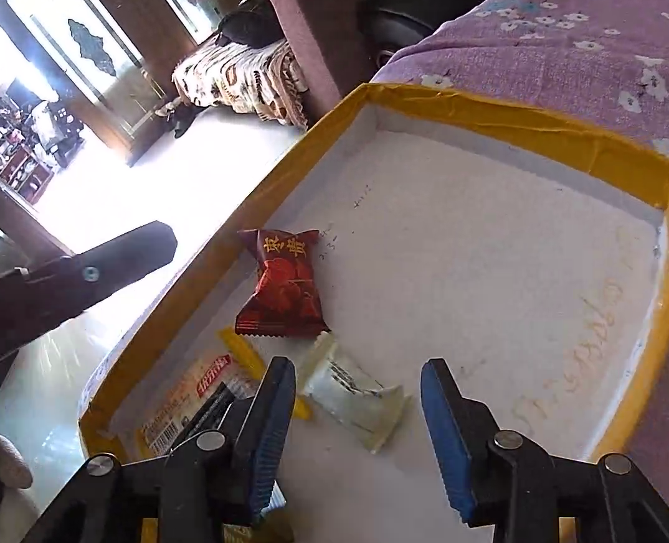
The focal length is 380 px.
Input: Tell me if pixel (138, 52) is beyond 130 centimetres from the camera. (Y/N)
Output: Y
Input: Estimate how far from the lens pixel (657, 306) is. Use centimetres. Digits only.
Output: 12.3
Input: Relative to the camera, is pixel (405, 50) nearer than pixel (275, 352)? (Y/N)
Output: N
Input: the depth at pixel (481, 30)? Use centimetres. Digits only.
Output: 29.9
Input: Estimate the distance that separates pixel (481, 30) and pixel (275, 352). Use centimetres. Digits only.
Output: 34.2
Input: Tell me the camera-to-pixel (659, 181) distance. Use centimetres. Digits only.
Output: 13.7
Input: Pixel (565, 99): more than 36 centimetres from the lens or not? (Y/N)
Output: N
